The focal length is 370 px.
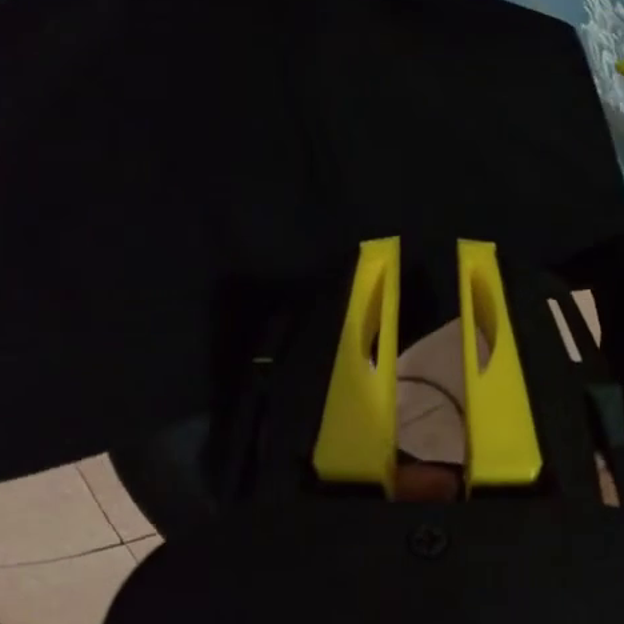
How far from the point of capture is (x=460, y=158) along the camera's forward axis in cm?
30.1

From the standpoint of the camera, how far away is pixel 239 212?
10.30 inches

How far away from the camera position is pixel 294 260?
27.2cm

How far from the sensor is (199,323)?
25.8 centimetres

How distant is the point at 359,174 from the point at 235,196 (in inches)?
3.85

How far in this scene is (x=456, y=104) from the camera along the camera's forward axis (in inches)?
11.76

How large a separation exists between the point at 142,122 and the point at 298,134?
0.116 meters

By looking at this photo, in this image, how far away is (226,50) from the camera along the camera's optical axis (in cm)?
24.6

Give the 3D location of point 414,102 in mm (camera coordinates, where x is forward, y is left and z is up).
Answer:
(289, -82, 186)

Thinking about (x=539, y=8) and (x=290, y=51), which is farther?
(x=539, y=8)

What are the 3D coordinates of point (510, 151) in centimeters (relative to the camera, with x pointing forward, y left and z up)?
(31.2, -19.2, 16.1)

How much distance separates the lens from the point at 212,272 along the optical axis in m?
0.259

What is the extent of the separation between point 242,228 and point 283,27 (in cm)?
17.1

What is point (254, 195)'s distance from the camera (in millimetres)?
263

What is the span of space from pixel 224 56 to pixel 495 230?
0.278m

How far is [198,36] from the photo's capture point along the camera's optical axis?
23.8 cm

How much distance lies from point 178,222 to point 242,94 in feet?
0.347

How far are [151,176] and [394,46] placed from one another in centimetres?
23.7

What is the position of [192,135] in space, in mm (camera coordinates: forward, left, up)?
(249, 91, 120)
